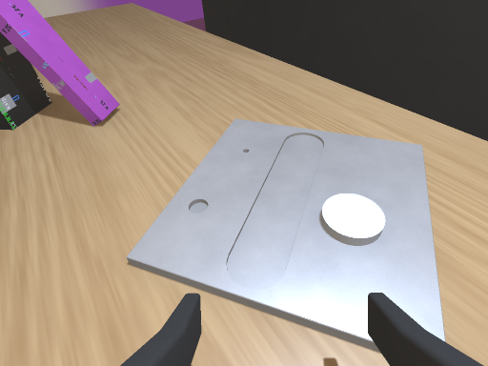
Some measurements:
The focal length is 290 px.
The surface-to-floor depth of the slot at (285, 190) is 0.003 m.
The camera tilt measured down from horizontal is 42°.
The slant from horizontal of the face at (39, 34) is 62°.
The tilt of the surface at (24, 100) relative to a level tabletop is 90°.
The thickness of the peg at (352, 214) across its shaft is 0.045 m.
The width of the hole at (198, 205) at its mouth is 0.017 m.
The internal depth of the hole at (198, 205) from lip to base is 0.004 m.
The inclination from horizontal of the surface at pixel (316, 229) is 1°.
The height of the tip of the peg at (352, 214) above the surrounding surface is 0.009 m.
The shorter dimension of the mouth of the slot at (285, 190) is 0.042 m.
